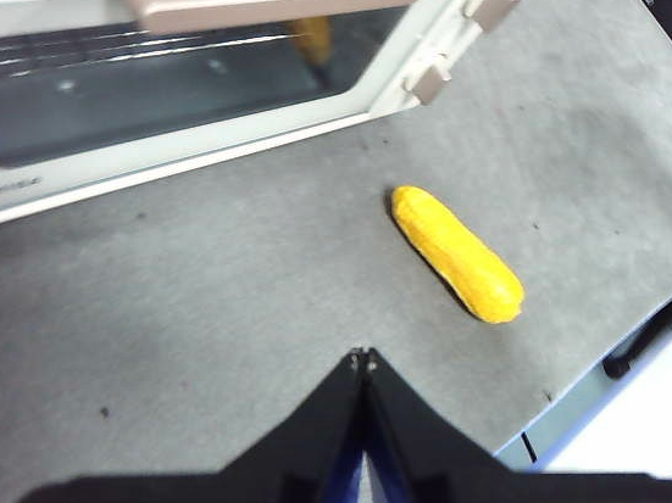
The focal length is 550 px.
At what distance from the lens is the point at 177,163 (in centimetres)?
35.0

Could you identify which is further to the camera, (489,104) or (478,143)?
(489,104)

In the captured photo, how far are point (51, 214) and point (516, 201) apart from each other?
0.39 meters

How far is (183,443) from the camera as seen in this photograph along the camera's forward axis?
314 mm

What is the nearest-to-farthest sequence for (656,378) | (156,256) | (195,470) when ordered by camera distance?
(195,470), (156,256), (656,378)

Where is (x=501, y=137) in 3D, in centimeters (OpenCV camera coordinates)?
(16.8, -11.6, 55.5)

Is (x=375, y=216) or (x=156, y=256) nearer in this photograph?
(x=156, y=256)

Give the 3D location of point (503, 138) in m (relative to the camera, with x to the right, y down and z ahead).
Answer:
(0.169, -0.115, 0.555)

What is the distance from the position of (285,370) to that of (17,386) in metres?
0.14

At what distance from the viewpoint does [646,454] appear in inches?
17.77

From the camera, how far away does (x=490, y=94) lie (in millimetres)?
579

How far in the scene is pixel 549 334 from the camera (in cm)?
46.3

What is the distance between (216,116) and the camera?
1.096 ft

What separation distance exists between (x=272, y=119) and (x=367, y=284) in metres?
0.14

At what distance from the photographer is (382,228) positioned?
44.0 centimetres

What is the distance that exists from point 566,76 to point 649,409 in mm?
395

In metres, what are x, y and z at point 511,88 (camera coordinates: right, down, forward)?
(0.192, -0.179, 0.600)

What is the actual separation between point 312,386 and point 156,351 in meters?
0.10

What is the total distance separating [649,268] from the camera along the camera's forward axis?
56.2 cm

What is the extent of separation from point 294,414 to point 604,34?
0.82m

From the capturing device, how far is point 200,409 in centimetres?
32.6

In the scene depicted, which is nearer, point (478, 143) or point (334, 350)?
point (334, 350)

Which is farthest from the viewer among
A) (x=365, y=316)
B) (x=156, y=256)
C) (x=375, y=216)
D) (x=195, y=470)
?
(x=375, y=216)
